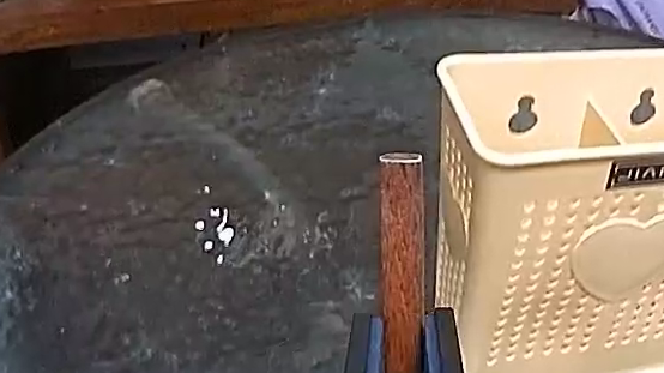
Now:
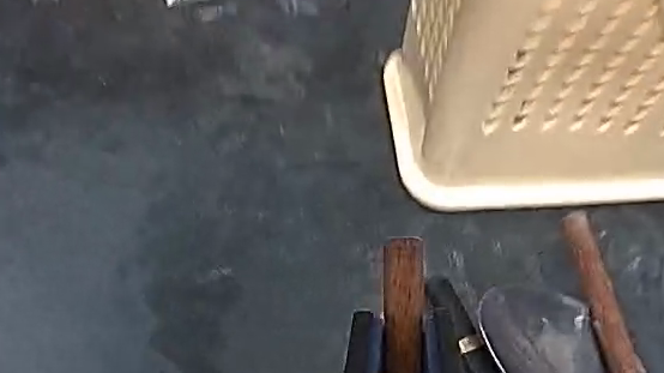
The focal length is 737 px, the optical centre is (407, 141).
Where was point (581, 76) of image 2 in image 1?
[541, 324]
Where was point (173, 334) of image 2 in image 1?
out of view
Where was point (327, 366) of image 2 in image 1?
out of view
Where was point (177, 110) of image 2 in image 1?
out of view
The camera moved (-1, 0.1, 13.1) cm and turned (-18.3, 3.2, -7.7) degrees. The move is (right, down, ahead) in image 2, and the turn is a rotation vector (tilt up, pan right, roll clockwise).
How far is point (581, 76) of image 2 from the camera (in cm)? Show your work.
In image 1: (541, 324)
Lens distortion: small
With the camera's turn undone = (541, 324) rotated by (18.3, -3.2, 7.7) degrees = (486, 98)
Parallax in x = 486 − 581 = -95 px
Pixels from centre = 486 − 407 = 79 px
Depth = (focal length × move right − pixels from centre × move ahead) ÷ parallax = (737 × (-1) − 79 × 13.1) ÷ (-95) = (-737 − 1034.9) ÷ (-95) = -1771.9 ÷ (-95) = 18.7 cm
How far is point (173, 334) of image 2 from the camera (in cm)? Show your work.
In image 1: out of view, so can't triangulate
Depth ≈ 18.6 cm
